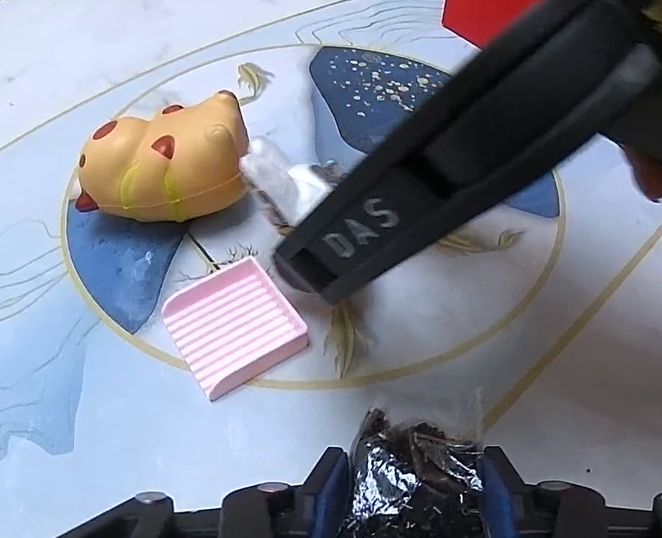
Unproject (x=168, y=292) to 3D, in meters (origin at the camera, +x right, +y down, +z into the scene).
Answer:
(-0.064, 0.008, 0.209)

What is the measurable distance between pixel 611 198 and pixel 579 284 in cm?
6.9

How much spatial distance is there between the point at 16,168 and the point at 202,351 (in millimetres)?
170

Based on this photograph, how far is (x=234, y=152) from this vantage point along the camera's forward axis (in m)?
0.207

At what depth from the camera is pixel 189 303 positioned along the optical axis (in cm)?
20.3

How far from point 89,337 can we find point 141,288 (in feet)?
0.095

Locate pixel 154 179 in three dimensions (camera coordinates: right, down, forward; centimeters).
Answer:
(-6.8, -3.5, 20.1)

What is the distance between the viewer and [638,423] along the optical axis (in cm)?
17.2

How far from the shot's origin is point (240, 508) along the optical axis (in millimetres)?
90

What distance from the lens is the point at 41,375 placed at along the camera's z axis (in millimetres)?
182

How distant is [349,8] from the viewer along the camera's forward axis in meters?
0.399

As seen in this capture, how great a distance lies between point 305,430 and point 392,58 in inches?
10.09

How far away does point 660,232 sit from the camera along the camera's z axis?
238 millimetres

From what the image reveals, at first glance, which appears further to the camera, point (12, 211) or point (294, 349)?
point (12, 211)

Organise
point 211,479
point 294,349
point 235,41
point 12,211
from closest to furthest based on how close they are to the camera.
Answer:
point 211,479
point 294,349
point 12,211
point 235,41

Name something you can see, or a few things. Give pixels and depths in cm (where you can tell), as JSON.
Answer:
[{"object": "plush", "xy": [292, 186]}, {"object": "pink ribbed tray", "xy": [237, 326], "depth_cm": 19.7}]

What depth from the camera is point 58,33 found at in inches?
15.01

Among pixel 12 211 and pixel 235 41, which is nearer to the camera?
pixel 12 211
